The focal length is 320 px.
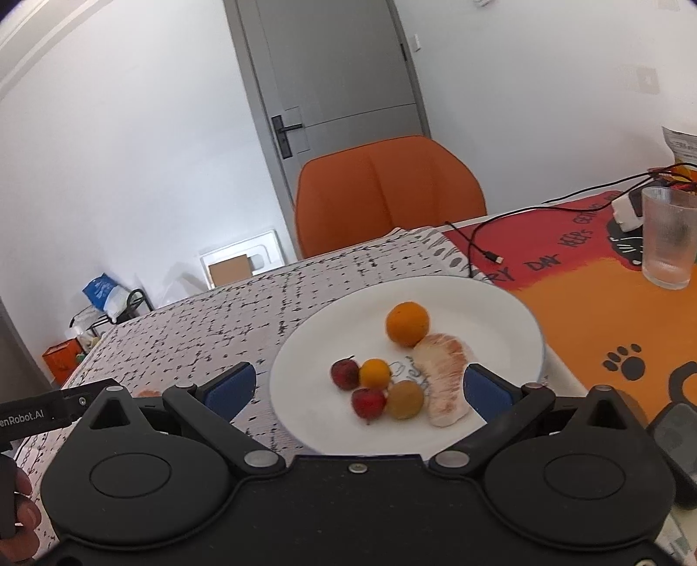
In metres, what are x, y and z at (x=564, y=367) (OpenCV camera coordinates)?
(0.149, 0.058, 0.198)

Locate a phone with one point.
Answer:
[678, 440]

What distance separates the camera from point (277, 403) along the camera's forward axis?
0.21 m

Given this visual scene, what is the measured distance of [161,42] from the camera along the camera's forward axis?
1146 mm

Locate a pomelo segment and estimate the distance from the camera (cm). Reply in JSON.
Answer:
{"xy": [444, 383], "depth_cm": 21.1}

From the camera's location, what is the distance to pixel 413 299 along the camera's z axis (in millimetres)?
305

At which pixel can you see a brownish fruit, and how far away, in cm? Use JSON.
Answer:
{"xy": [405, 399], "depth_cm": 20.6}

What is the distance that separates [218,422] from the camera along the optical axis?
0.07 metres

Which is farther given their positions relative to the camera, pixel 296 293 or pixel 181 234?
pixel 181 234

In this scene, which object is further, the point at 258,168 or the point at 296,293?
the point at 258,168

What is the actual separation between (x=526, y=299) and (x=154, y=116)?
6.206ft

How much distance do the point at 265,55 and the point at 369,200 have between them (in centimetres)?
121.2

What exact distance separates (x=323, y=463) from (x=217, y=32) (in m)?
1.94

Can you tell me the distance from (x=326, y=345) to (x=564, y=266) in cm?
29.9

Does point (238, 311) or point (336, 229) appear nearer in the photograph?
point (238, 311)

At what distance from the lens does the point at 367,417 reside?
21.0 cm

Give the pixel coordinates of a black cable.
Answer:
(473, 244)

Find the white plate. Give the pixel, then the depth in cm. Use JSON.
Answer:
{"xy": [501, 305], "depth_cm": 24.9}

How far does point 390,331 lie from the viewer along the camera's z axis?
0.27 meters

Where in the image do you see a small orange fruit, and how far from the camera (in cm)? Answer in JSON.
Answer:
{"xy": [375, 373], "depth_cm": 23.3}

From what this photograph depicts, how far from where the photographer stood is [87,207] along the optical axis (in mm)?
1430

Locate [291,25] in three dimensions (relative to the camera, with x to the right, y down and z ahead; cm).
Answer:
(-35.0, -135.8, 125.0)

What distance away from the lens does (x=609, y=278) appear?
29.3 centimetres
